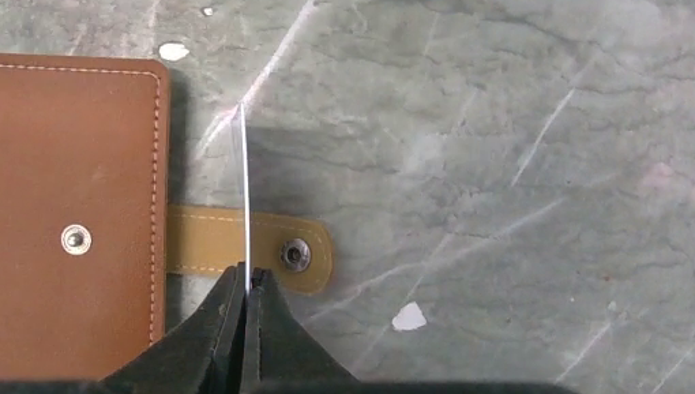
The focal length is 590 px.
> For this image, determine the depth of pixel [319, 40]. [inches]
The depth is 6.7 in.
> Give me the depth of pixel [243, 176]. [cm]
Around 17.5 cm.
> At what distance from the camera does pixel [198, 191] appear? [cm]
17.6 cm.
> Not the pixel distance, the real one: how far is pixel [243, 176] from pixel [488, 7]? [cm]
Approximately 8.4 cm.
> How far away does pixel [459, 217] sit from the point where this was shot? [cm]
The camera is 17.9 cm from pixel [459, 217].
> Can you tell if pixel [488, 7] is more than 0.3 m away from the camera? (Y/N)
N
